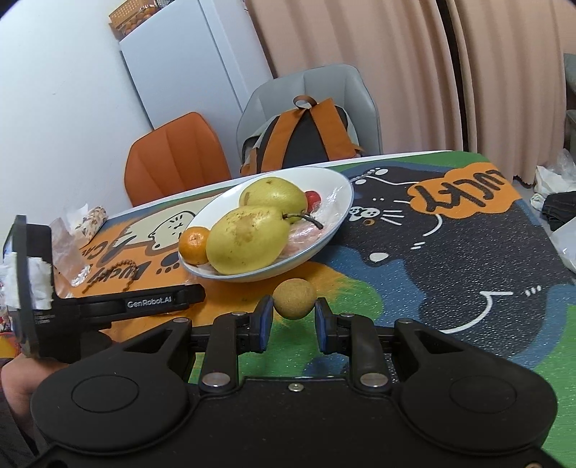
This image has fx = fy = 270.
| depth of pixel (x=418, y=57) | 105.2 cm |
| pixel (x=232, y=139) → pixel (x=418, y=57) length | 103.8 cm |
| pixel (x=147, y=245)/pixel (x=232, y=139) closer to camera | Pixel (x=147, y=245) |
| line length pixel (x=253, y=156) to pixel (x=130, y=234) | 40.7 cm |
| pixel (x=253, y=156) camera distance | 74.0 cm |
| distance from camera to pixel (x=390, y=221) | 27.6 cm |
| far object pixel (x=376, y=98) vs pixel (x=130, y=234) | Pixel (x=376, y=98) |
